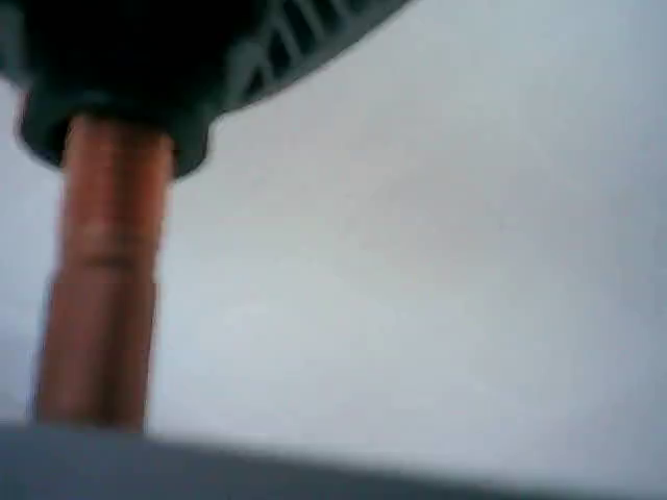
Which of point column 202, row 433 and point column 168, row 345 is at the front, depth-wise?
Point column 202, row 433 is the nearer one.
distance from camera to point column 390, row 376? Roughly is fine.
Its depth is about 9 in.
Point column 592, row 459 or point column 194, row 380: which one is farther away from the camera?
Point column 194, row 380 is further away.
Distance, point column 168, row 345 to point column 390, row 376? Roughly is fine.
Estimated: 5 in.
